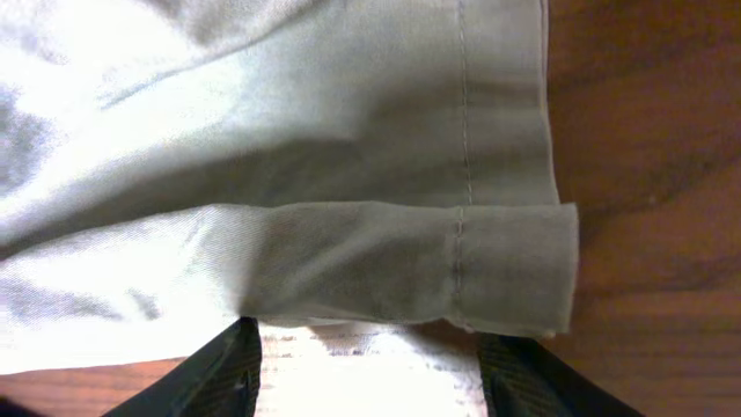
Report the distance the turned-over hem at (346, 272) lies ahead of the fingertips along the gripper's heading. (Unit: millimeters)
9 mm
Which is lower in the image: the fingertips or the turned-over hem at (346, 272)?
the fingertips
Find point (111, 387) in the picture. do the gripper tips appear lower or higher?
higher
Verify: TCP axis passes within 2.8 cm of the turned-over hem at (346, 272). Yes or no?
yes
